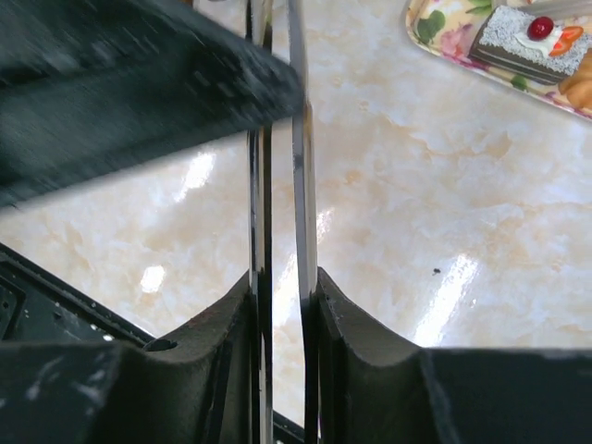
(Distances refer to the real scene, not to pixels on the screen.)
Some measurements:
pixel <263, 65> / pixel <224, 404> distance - 7.2 cm
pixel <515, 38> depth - 23.4 cm
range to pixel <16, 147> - 7.2 cm
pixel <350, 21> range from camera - 29.2 cm
